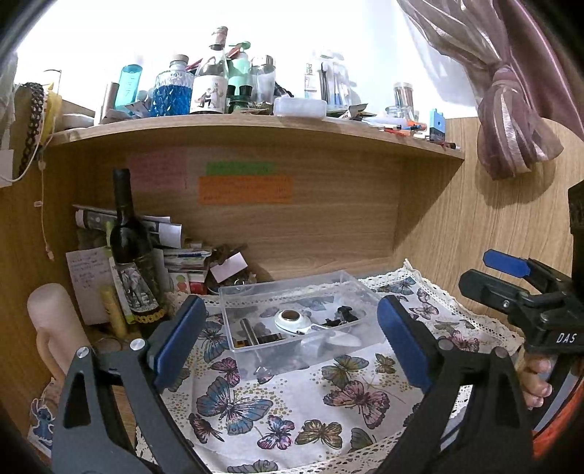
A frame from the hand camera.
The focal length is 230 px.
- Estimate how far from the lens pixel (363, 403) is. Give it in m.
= 0.223
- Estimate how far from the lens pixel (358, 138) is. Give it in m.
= 0.307
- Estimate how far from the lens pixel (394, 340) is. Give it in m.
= 0.088
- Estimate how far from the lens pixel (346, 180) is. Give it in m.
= 0.527
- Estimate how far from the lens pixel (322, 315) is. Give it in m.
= 0.427
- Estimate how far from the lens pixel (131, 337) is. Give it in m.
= 0.303
